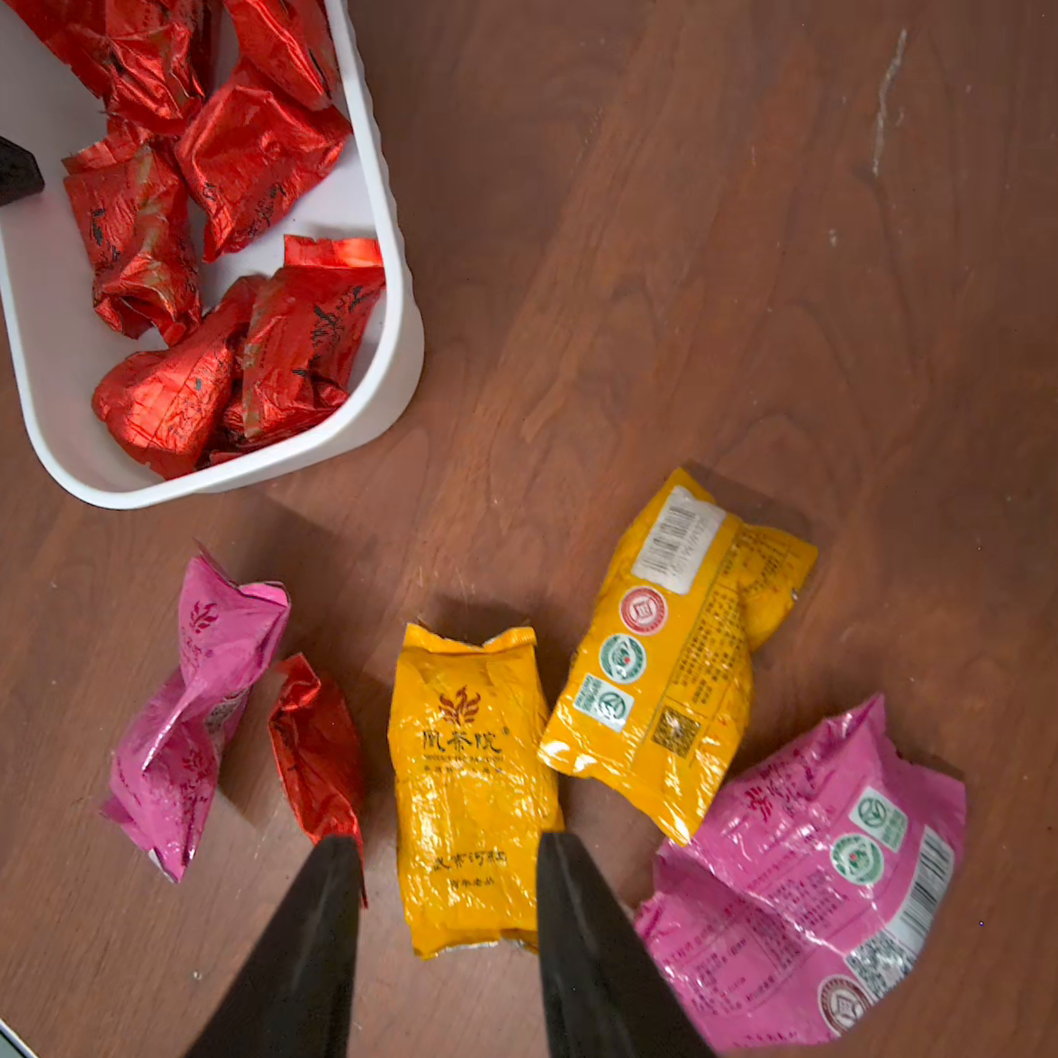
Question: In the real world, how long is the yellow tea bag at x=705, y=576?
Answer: It's 0.094 metres long.

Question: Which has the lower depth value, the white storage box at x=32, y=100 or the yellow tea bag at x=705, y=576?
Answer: The yellow tea bag is closest.

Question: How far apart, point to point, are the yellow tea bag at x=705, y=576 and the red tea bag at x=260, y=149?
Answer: I'd say 0.250 metres.

